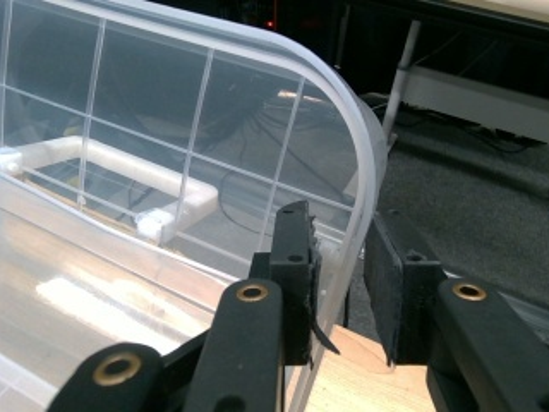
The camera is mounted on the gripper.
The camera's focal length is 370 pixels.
Q1. Which lies at a shorter distance from the camera: the spot at (388, 390) or the spot at (431, 165)?
A1. The spot at (388, 390).

Q2. Which has the larger depth value, the spot at (513, 244) or the spot at (414, 385)?
A2. The spot at (513, 244).

Q3. Depth of the spot at (474, 321) from the viewer in meters?
A3. 0.06 metres.

Q4. Let me know whether the spot at (542, 83) is farther from the camera than 3 metres.
A4. No.

Q5. how far the spot at (513, 244) from the spot at (542, 83)
(in meters)
A5. 0.67 metres.

Q6. What depth does the camera see the spot at (501, 78) at in meters?
A6. 1.40 metres.

